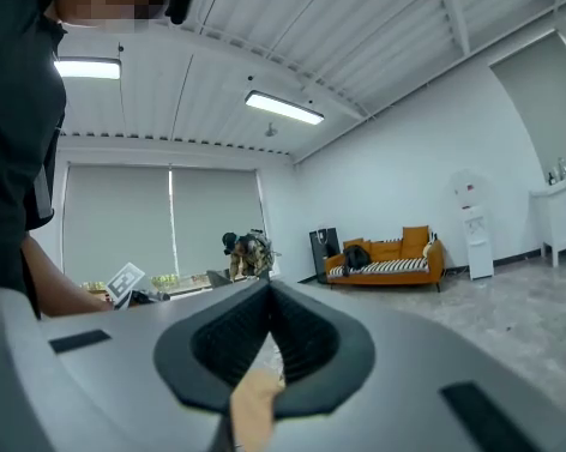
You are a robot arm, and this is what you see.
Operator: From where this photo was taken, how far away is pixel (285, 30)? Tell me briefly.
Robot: Close to 1.16m.
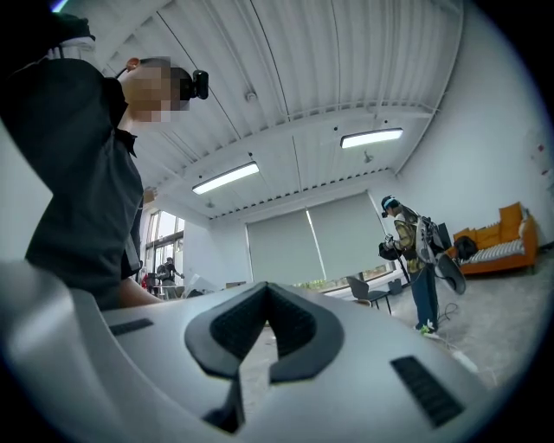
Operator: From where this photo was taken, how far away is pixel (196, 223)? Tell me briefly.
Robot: Close to 3.57m.
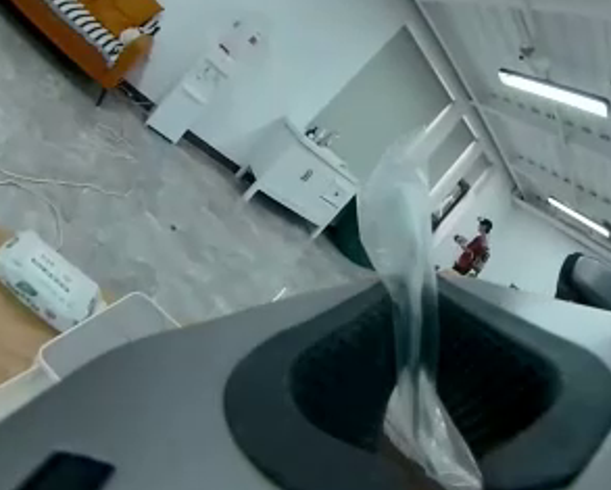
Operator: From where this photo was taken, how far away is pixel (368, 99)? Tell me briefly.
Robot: Close to 3.36m.
